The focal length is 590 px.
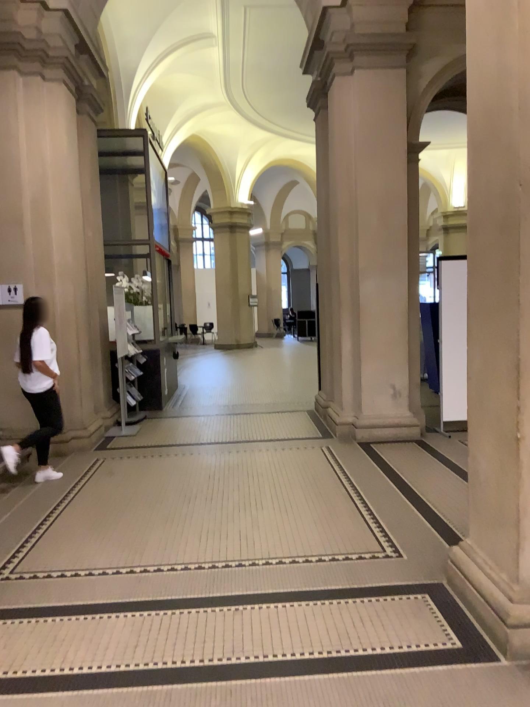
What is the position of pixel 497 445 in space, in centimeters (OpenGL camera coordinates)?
(107, -43, -272)

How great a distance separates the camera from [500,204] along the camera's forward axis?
2.59m

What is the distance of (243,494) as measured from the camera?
4.68 meters

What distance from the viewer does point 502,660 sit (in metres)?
2.49

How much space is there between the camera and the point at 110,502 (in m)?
4.58

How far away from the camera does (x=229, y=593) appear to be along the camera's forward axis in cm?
313

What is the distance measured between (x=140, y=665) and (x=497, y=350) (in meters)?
2.10

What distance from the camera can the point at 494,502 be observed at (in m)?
2.73

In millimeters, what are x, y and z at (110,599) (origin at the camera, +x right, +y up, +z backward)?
(-828, -1318, -3123)

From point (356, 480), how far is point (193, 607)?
7.24ft

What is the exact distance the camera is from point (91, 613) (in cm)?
298

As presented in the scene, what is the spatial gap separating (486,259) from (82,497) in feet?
11.7

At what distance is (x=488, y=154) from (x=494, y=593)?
195cm

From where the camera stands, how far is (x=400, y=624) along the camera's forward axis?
279cm

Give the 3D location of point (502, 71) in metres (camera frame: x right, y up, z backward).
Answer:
(0.98, 1.16, -2.44)

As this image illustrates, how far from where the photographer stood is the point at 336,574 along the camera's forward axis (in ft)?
10.8

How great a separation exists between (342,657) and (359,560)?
0.95m
